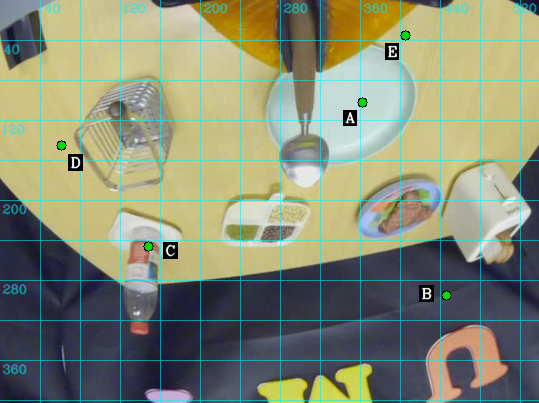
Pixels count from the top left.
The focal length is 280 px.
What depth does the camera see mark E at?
around 262 millimetres
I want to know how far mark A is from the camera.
around 347 millimetres
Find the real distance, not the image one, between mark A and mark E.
around 125 millimetres
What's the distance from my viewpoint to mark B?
around 776 millimetres
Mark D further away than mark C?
no
